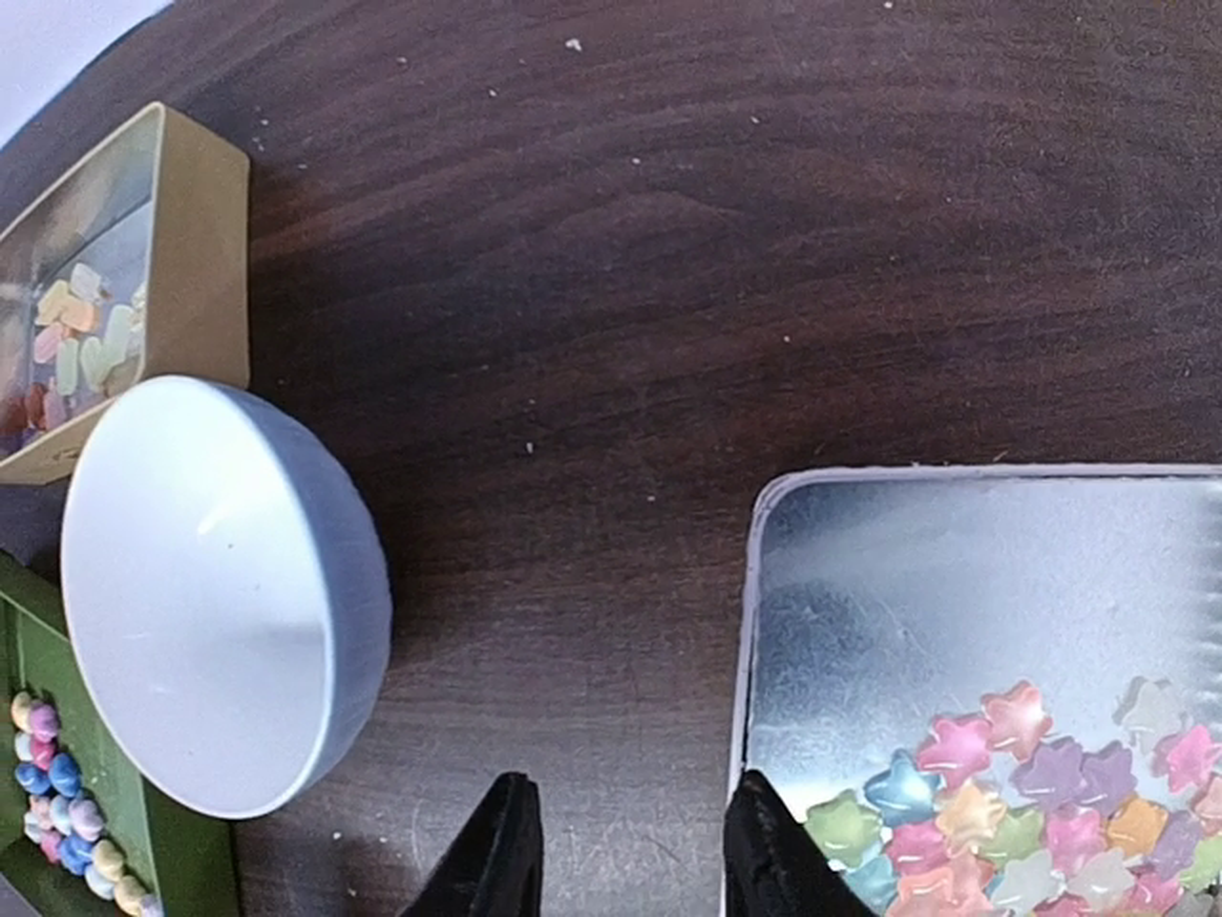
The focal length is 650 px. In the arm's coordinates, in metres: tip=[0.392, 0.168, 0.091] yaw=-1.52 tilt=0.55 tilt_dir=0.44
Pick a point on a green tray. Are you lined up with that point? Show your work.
Green tray: pixel (180, 854)
Where the gripper would land: (698, 680)
Error right in the picture ~ -0.188 m
Error up in the picture ~ -0.086 m
Picture right, in the arm's axes = (cos(yaw), sin(yaw)) = (cos(-1.52), sin(-1.52)) = (0.051, -0.999)
Picture up, in the arm's axes = (-sin(yaw), cos(yaw)) = (0.999, 0.051)
Move = error right * picture right + error up * picture up = -0.188 * (0.051, -0.999) + (-0.086) * (0.999, 0.051) = (-0.096, 0.183) m
New position = tip + move = (0.392, 0.168) + (-0.096, 0.183) = (0.296, 0.351) m
Length of the move = sqrt((-0.096)**2 + 0.183**2) = 0.207 m
Lined up (within 0.02 m)? 0.207 >= 0.02, so no
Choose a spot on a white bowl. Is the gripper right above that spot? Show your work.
White bowl: pixel (226, 591)
Where the gripper would land: (698, 680)
Error right in the picture ~ -0.149 m
Error up in the picture ~ 0.021 m
Picture right, in the arm's axes = (cos(yaw), sin(yaw)) = (cos(-1.52), sin(-1.52)) = (0.051, -0.999)
Picture up, in the arm's axes = (-sin(yaw), cos(yaw)) = (0.999, 0.051)
Move = error right * picture right + error up * picture up = -0.149 * (0.051, -0.999) + 0.021 * (0.999, 0.051) = (0.013, 0.150) m
New position = tip + move = (0.392, 0.168) + (0.013, 0.150) = (0.405, 0.318) m
Length of the move = sqrt(0.013**2 + 0.150**2) = 0.151 m
Lined up (within 0.02 m)? 0.151 >= 0.02, so no
